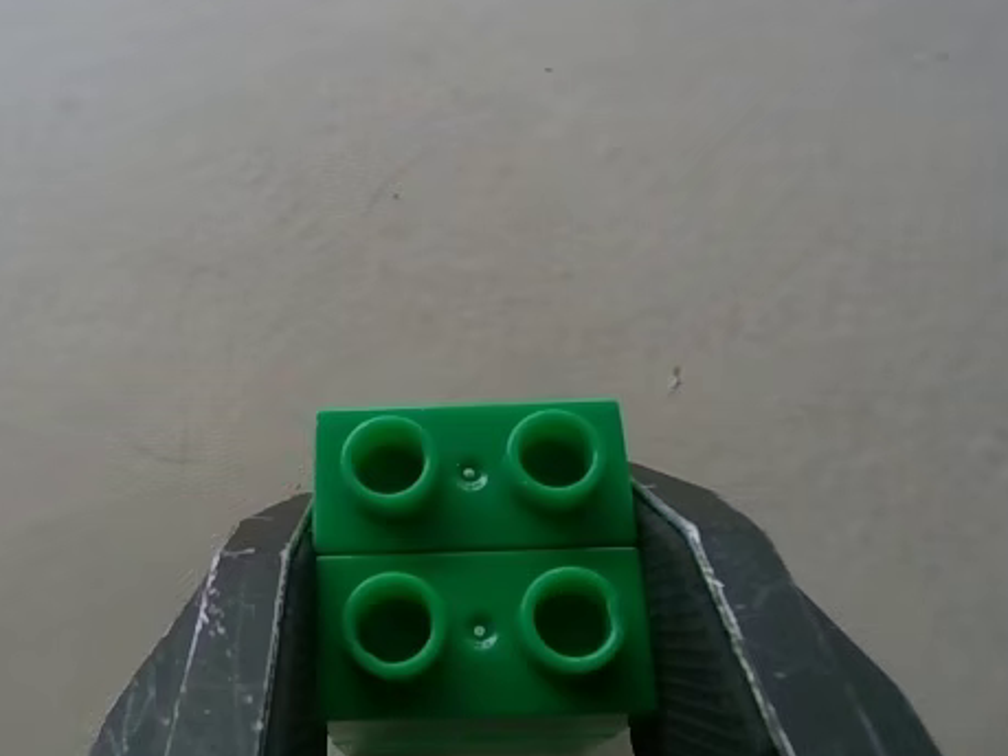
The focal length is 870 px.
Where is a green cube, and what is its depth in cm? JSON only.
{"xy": [446, 475], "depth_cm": 8.8}
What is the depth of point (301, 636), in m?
0.079
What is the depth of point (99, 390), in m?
0.138
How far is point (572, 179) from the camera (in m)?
0.150
